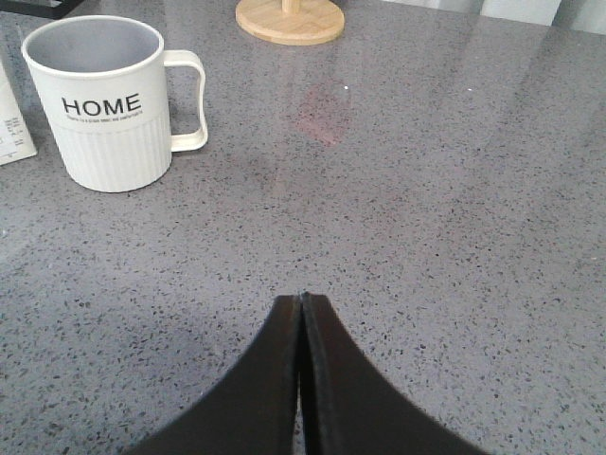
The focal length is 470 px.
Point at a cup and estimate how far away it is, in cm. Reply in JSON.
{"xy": [116, 113], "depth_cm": 29.4}
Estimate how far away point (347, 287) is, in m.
0.30
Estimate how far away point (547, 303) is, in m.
0.31
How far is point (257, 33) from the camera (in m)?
0.54
